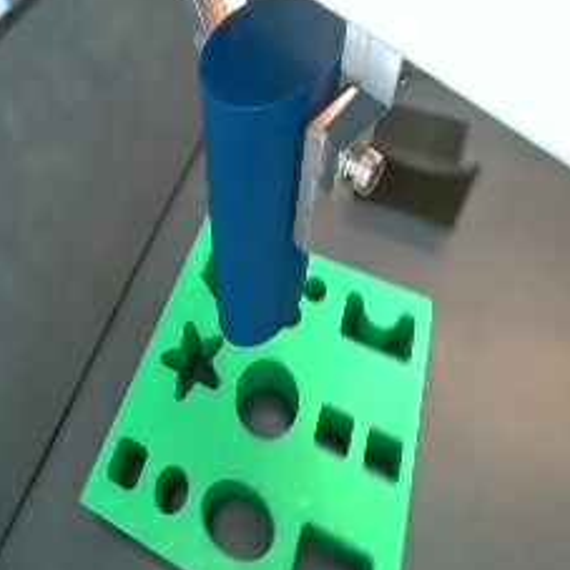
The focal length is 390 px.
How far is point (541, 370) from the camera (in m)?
0.377
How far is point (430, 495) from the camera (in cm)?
33.3
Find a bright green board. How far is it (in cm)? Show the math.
Pixel: (350, 367)
Opposite edges: (140, 372), (409, 476)
Apparent size = √((409 - 140)² + (476 - 372)²) = 288 px
Physical size ≈ 22.5 cm
Distance from the camera = focal length × physical size / apparent size = 390 × 22.5 / 288 = 30.5 cm
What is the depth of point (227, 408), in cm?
32.3
